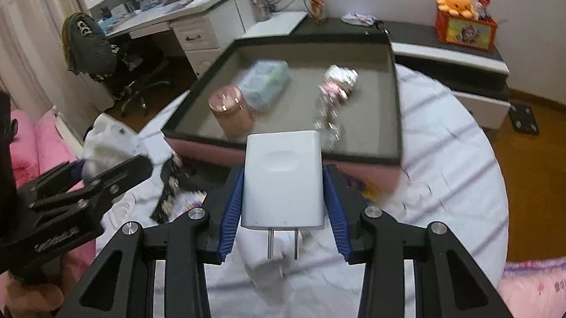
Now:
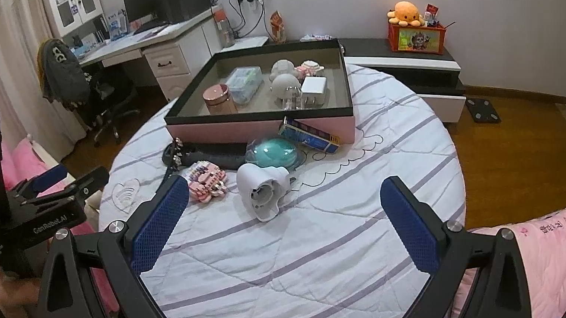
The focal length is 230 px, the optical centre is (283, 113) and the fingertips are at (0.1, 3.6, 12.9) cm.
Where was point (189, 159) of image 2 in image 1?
[188, 183]
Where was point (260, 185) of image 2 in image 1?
[261, 262]
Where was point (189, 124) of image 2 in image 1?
[189, 141]
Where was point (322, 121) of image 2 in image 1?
[357, 166]
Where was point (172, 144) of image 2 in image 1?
[170, 161]
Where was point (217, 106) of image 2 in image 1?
[225, 117]
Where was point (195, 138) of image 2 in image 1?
[199, 155]
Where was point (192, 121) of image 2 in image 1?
[192, 139]
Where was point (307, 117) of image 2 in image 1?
[337, 161]
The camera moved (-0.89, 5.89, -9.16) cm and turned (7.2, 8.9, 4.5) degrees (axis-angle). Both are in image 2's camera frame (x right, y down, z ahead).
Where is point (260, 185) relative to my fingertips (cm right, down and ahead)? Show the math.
Same point in image 1: (261, 262)
Lens distortion: too large to triangulate
Estimated depth: about 22.3 cm
Right of the camera: about -2.3 cm
Down from the camera: about 7.2 cm
Offset = (right, down, depth) - fingertips = (-2.3, 7.2, 22.3) - (0.1, 3.6, 12.9) = (-2.4, 3.6, 9.4) cm
Would closing now pinch that exact spot? no
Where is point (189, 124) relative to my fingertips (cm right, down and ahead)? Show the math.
Same point in image 1: (189, 141)
Lens distortion: small
Without the rotation = (189, 141) rotated by (-7.2, -8.9, -4.5) degrees = (145, 184)
Parallax in y = 184 - 124 = 60 px
Pixels from centre = 184 - 113 = 71 px
Depth = (focal length * move down - pixels from centre * move ahead) / parallax = (230 * 5.89 - 71 * (-9.16)) / 60 = (1354.7 - (-650.36)) / 60 = 2005.06 / 60 = 33.4 cm
Right of the camera: about -14.4 cm
Down from the camera: about 1.7 cm
Offset = (right, down, depth) - fingertips = (-14.4, 1.7, 33.4) - (0.1, 3.6, 12.9) = (-14.5, -1.9, 20.5) cm
Would closing now pinch that exact spot? no
